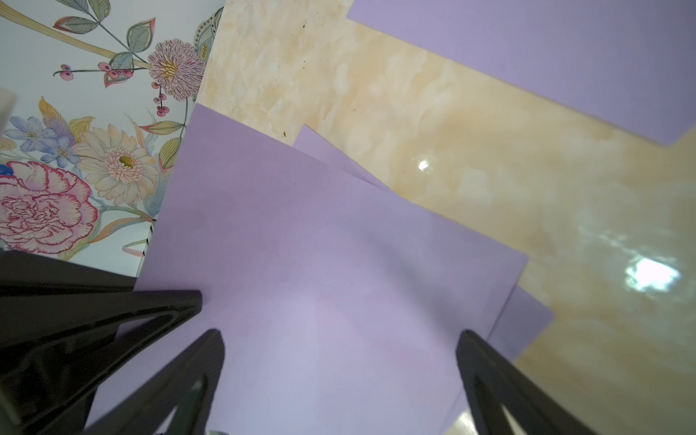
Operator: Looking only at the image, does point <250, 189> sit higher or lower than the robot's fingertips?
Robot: higher
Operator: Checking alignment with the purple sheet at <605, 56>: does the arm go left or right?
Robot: right
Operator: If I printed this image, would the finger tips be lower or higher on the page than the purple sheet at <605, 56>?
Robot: lower
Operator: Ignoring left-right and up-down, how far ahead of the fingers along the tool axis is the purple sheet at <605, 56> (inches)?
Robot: 1.9
